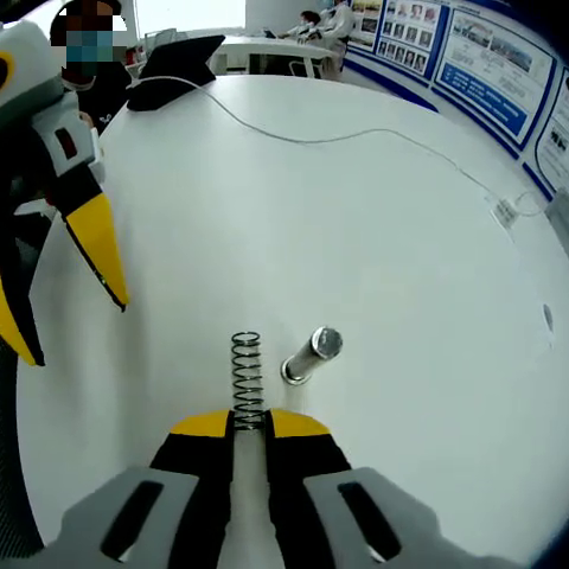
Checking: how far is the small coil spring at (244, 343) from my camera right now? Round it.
The depth is 14 cm.

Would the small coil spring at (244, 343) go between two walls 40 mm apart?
Yes.

